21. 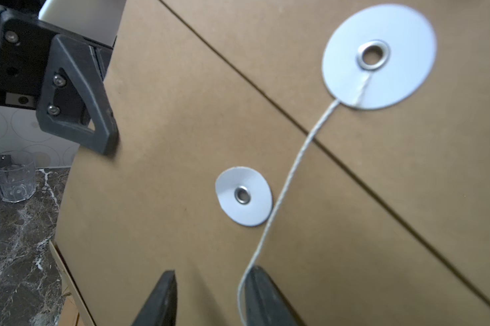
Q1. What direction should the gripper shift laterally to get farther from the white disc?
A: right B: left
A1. B: left

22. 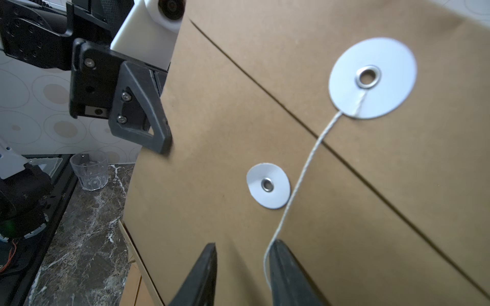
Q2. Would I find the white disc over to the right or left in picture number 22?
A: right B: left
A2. A: right

